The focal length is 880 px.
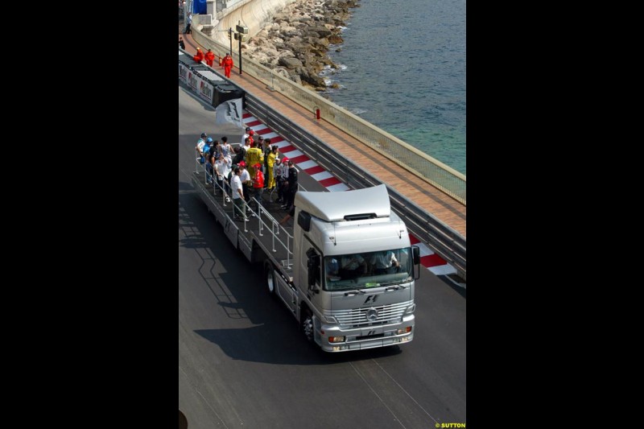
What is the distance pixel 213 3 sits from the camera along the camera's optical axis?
5994cm

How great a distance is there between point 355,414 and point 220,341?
3.49 meters

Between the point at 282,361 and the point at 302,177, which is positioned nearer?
the point at 282,361

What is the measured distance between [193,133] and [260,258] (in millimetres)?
13089

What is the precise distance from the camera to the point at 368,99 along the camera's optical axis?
202 ft

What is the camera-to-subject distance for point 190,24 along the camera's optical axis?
48250mm

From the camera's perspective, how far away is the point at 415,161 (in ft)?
80.8

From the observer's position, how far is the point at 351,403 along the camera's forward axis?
44.5 feet

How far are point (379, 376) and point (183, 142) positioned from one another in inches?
654

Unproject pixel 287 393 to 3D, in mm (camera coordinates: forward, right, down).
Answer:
(13922, -541, 2828)

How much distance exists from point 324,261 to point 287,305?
7.10 ft

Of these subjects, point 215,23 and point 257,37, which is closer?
point 215,23

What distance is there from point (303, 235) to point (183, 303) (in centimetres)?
335

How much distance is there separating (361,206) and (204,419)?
4466 millimetres

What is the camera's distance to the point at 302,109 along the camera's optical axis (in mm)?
32719

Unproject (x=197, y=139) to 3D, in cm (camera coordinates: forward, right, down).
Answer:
(2938, -415, -250)

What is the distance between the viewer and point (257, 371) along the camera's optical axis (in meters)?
14.6

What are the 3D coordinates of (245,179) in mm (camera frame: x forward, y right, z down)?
(19594, -1694, -789)

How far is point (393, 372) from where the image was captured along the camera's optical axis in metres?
14.6

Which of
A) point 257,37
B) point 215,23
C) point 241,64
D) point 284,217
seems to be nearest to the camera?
point 284,217

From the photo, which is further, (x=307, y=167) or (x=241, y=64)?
(x=241, y=64)

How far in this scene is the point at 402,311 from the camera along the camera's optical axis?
14.8 metres

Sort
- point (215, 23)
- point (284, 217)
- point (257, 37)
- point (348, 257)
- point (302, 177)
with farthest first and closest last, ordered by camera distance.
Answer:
point (257, 37) → point (215, 23) → point (302, 177) → point (284, 217) → point (348, 257)
